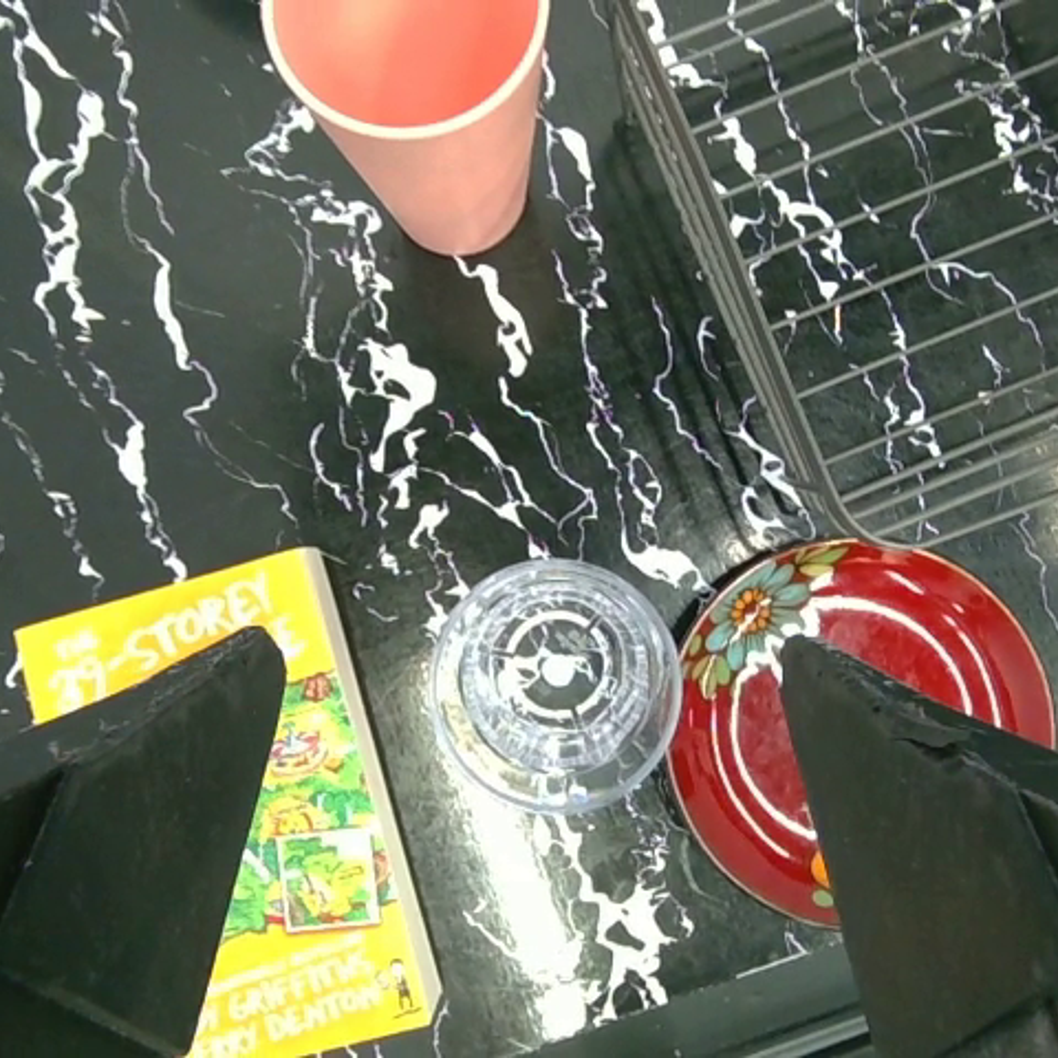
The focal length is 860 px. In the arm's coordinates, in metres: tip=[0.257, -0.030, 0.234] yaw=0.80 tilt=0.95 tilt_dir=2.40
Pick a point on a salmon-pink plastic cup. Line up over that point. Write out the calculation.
Salmon-pink plastic cup: pixel (422, 87)
Where the gripper would land: (558, 627)
Offset right in the picture ≈ -0.056 m
Offset up in the picture ≈ 0.217 m
Picture right, in the arm's axes = (cos(yaw), sin(yaw)) = (cos(0.80), sin(0.80)) = (0.697, 0.717)
Picture up, in the arm's axes = (-sin(yaw), cos(yaw)) = (-0.717, 0.697)
Move = offset right × picture right + offset up × picture up = -0.056 × (0.697, 0.717) + 0.217 × (-0.717, 0.697) = (-0.195, 0.111) m
New position = tip + move = (0.257, -0.030) + (-0.195, 0.111) = (0.062, 0.081) m
Distance to move = √((-0.195)² + 0.111²) = 0.224 m
Lined up already (within 0.02 m)? 0.224 ≥ 0.02, so no
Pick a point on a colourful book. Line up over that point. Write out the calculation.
Colourful book: pixel (325, 964)
Where the gripper would land: (558, 627)
Offset right in the picture ≈ -0.093 m
Offset up in the picture ≈ -0.136 m
Picture right, in the arm's axes = (cos(yaw), sin(yaw)) = (cos(0.80), sin(0.80)) = (0.697, 0.717)
Picture up, in the arm's axes = (-sin(yaw), cos(yaw)) = (-0.717, 0.697)
Move = offset right × picture right + offset up × picture up = -0.093 × (0.697, 0.717) + (-0.136) × (-0.717, 0.697) = (0.033, -0.161) m
New position = tip + move = (0.257, -0.030) + (0.033, -0.161) = (0.290, -0.191) m
Distance to move = √(0.033² + (-0.161)²) = 0.164 m
Lined up already (within 0.02 m)? 0.164 ≥ 0.02, so no
